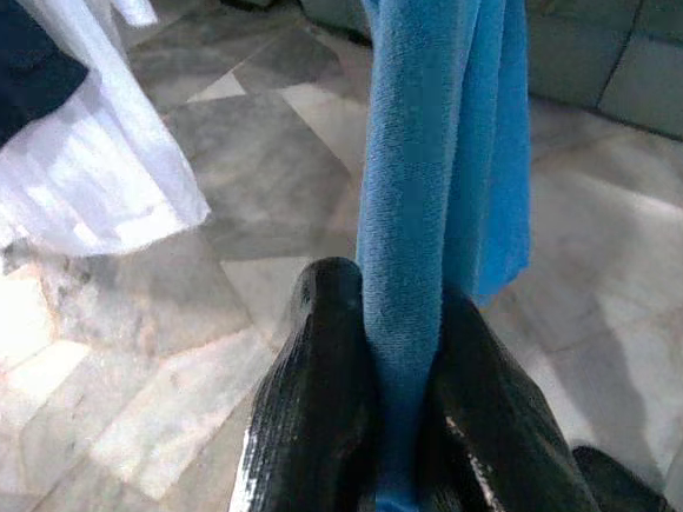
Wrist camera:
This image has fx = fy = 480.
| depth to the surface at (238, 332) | 789 millimeters |
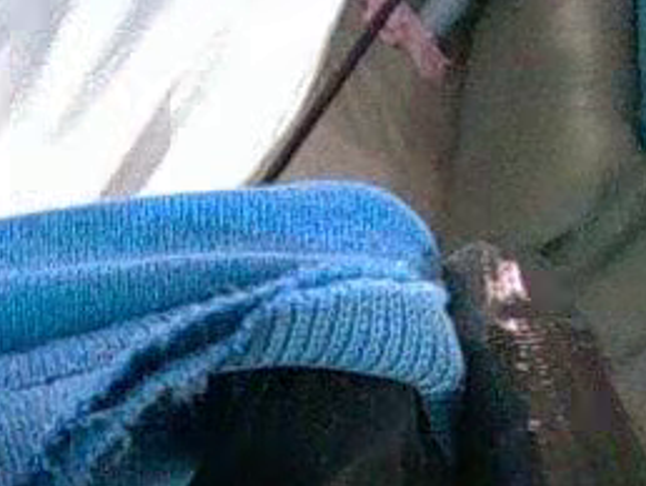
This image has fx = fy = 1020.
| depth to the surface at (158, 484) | 70 millimeters |
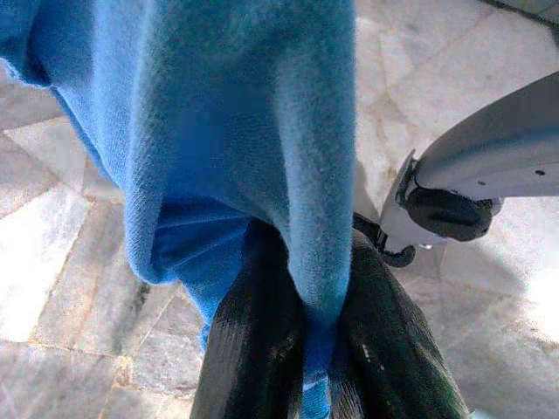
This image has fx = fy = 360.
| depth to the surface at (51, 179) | 663 millimeters |
